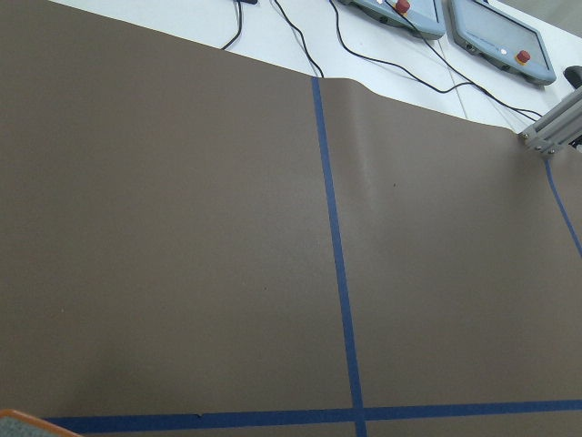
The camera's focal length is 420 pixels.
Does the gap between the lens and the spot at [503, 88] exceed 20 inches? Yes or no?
yes
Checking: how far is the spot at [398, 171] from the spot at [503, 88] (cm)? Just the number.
62.9
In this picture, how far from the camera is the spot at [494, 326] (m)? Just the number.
0.460
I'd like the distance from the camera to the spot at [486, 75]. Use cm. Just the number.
97.3
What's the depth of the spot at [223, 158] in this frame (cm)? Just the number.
42.4
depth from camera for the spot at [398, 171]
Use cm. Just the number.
52.0
